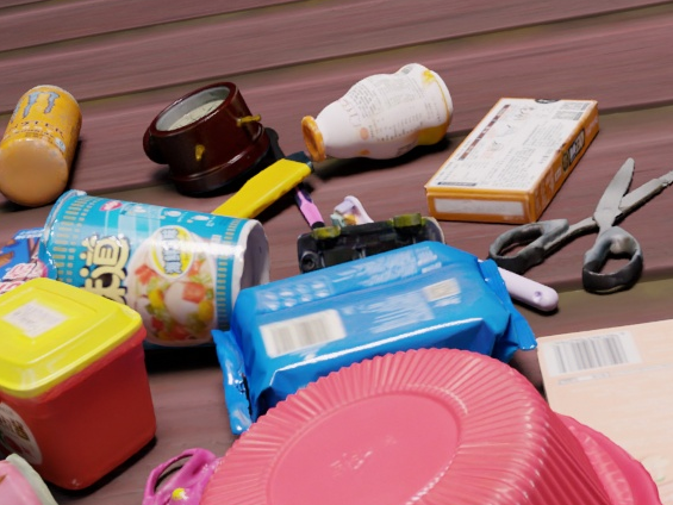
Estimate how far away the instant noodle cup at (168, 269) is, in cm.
62.0
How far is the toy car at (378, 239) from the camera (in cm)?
64.6
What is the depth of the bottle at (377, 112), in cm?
81.3
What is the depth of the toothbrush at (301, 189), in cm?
81.0
